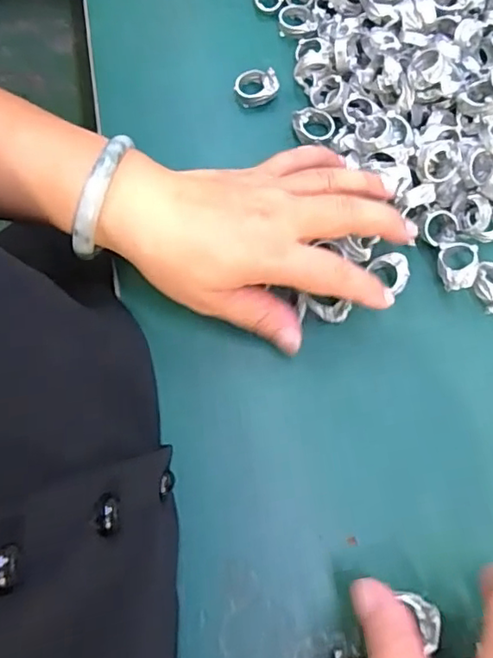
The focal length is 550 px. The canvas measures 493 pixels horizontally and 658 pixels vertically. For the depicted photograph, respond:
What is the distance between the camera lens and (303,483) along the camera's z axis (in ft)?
1.00

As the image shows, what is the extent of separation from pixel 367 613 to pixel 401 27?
328 mm

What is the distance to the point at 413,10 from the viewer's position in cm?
32.8

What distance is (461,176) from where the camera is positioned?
318 millimetres

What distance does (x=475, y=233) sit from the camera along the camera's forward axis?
32.8 centimetres

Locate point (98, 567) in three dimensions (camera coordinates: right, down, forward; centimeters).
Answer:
(-4.5, 6.9, 20.7)

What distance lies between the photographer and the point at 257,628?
0.971 feet

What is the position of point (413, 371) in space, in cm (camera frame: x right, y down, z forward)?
(9.5, 1.9, 32.0)

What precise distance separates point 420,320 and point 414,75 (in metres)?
0.15

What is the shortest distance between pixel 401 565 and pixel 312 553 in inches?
1.67

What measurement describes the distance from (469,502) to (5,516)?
0.22 meters

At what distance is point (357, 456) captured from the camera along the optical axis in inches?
12.13

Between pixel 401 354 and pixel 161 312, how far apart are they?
0.449 ft

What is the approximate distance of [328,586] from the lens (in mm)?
300

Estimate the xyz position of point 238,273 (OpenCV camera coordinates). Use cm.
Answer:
(-0.3, -3.1, 27.6)

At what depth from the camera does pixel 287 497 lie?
30.5cm

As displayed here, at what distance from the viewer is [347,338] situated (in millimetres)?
320

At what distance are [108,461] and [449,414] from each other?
0.18m
